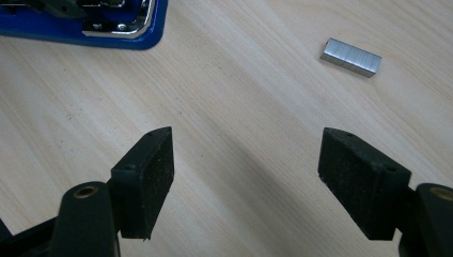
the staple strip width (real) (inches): 0.6
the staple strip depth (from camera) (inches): 6.0
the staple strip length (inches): 1.4
